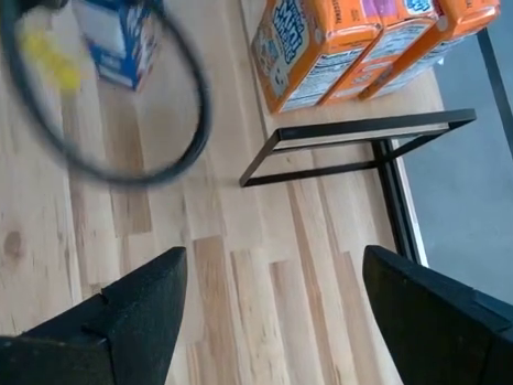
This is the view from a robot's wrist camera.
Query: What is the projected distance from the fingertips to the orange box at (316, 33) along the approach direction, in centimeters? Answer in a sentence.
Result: Depth-wise, along the approach, the orange box at (316, 33) lies in front of the fingers by 15.4cm.
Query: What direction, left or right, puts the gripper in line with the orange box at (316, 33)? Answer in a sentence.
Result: The orange box at (316, 33) is positioned to the gripper's right.
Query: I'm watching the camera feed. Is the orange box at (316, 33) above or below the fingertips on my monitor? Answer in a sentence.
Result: In the photo, the orange box at (316, 33) is above the fingertips.
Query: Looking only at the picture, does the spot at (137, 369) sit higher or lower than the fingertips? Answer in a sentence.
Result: The spot at (137, 369) is lower in the picture.
